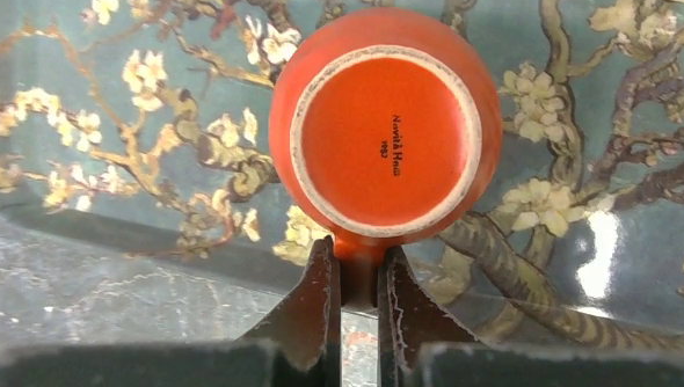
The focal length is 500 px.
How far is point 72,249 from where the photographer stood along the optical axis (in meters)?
0.250

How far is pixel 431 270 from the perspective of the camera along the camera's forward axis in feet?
0.585

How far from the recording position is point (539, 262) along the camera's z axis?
16.4 cm

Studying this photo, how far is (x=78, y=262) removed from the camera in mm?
249

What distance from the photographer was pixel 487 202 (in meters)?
0.168

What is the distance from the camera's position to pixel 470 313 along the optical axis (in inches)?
6.54

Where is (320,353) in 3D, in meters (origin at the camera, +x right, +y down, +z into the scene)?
(-0.003, 0.022, 0.068)

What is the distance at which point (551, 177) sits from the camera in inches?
6.27

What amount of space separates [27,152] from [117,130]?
0.060 m

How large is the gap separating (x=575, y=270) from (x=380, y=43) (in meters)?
0.108

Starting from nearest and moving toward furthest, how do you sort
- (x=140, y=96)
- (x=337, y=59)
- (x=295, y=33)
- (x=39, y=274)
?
(x=337, y=59) → (x=295, y=33) → (x=140, y=96) → (x=39, y=274)

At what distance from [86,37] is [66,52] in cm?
1.4

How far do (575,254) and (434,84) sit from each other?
95mm

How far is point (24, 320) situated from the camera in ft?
0.876

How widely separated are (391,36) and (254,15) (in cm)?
11.2

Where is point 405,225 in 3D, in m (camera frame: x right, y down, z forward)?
(0.013, 0.007, 0.103)

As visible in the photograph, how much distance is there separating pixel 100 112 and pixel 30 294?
10.7cm

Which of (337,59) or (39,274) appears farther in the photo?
(39,274)

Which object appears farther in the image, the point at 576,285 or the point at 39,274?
the point at 39,274

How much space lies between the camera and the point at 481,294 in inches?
6.79

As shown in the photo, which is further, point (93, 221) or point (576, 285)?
point (93, 221)

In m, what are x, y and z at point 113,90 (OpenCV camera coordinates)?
(-0.101, -0.045, 0.227)

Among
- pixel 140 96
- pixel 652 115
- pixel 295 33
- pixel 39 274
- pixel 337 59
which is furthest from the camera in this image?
pixel 39 274
